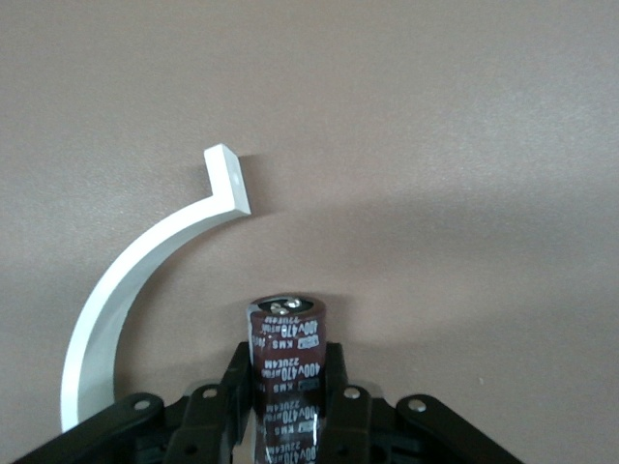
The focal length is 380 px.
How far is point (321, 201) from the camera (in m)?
0.159
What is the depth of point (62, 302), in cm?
16.2
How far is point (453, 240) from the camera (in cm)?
15.9
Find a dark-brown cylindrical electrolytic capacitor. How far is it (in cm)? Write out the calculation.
Pixel: (286, 323)
Opposite edges: (254, 379), (323, 379)
Apparent span = 323 − 254 = 69 px
Real span ≈ 2.5 cm
Distance from the camera = focal length × real span ÷ apparent span = 380 × 2.5 ÷ 69 = 13.8 cm
